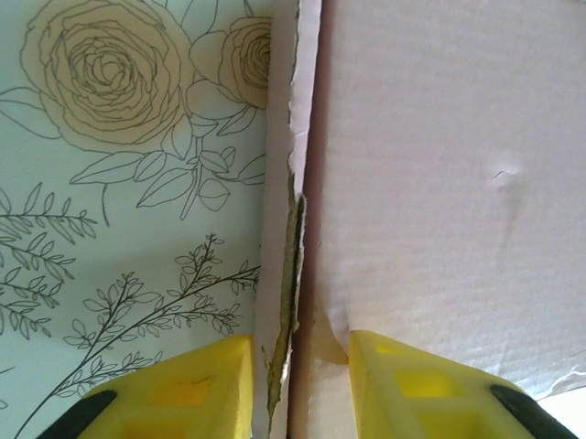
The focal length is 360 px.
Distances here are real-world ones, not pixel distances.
The Euclidean distance from pixel x=393, y=154 to pixel x=323, y=187 measures 1.1 inches.
The estimated depth of pixel x=481, y=347 from the camera is 5.7 inches.
Of pixel x=107, y=92 and pixel x=393, y=154, the one in front from the camera's view is pixel x=107, y=92.
Seen from the camera, pixel x=433, y=105 lies at a depth of 4.7 inches.
The estimated depth of pixel x=323, y=187 from the camera is 4.2 inches.
The camera is separated from pixel x=79, y=27 by 3.5 inches.
